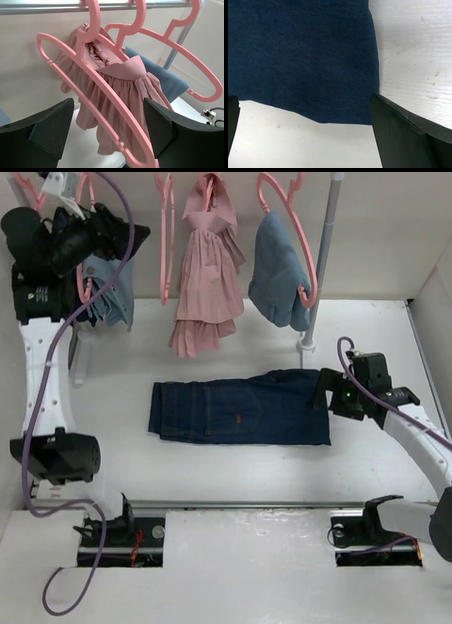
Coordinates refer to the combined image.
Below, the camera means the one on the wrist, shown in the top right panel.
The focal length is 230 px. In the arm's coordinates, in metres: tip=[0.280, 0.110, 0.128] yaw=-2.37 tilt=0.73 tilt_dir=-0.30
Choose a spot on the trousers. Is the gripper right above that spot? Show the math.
Trousers: pixel (269, 16)
Where the gripper would land: (336, 73)
Error right in the picture ≈ -0.070 m
Error up in the picture ≈ 0.051 m
Picture right, in the arm's axes = (cos(yaw), sin(yaw)) = (cos(-2.37), sin(-2.37)) = (-0.717, -0.697)
Picture up, in the arm's axes = (-sin(yaw), cos(yaw)) = (0.697, -0.717)
Move = error right × picture right + error up × picture up = -0.070 × (-0.717, -0.697) + 0.051 × (0.697, -0.717) = (0.086, 0.012) m
New position = tip + move = (0.280, 0.110) + (0.086, 0.012) = (0.366, 0.122) m
Distance to move = √(0.086² + 0.012²) = 0.087 m
Lined up (within 0.02 m)? 0.087 ≥ 0.02, so no
